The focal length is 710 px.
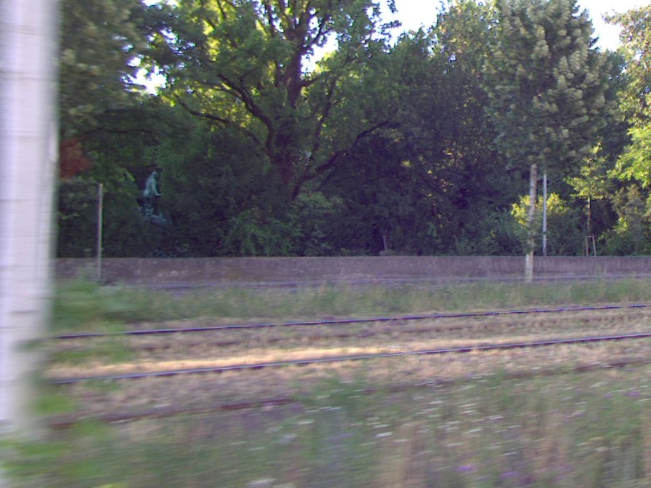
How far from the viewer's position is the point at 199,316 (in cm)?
1036

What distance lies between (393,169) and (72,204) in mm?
12682

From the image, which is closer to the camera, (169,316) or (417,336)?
(417,336)

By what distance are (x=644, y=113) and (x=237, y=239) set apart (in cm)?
2836

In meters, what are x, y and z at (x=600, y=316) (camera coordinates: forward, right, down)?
(10.24, 4.16, 1.07)

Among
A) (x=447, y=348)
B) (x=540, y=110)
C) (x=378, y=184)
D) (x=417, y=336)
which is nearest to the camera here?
(x=447, y=348)

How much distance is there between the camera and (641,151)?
111 ft

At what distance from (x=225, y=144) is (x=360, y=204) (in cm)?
576

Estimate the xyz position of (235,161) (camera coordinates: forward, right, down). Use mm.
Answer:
(25677, -3049, -2803)

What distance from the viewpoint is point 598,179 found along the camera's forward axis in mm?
32605

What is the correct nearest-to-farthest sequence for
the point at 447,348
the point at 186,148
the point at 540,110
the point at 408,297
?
the point at 447,348 < the point at 408,297 < the point at 540,110 < the point at 186,148

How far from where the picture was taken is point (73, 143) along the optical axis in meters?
24.2

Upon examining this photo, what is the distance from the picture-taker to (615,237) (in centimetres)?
3360

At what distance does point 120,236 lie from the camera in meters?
24.6

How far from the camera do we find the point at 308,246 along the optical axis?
26.8 meters

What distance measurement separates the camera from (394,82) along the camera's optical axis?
1034 inches

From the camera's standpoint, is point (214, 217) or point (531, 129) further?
point (214, 217)

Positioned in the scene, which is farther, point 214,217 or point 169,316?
point 214,217

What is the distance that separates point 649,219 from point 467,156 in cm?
1212

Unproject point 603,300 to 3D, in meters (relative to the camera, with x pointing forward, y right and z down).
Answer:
(12.92, 5.32, 1.05)

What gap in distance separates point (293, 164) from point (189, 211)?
453 cm

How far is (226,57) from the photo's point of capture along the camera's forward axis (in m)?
23.2

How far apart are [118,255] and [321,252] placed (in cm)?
663
